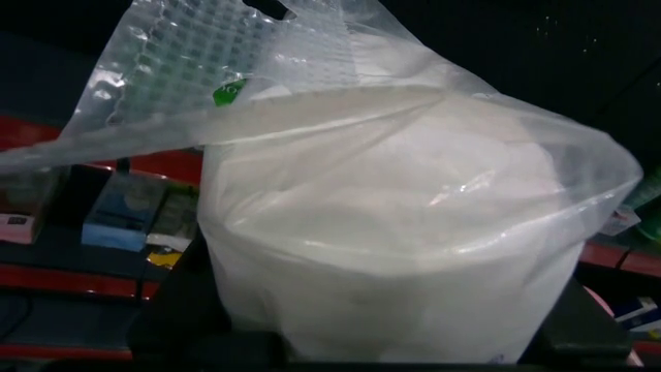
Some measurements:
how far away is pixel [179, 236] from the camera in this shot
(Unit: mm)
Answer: 795 mm
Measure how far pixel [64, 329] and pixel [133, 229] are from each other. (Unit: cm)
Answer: 42.4 cm
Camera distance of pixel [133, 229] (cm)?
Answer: 75.1 cm
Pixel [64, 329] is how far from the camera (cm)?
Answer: 89.7 cm
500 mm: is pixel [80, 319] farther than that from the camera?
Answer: yes
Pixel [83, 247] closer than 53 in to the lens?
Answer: yes
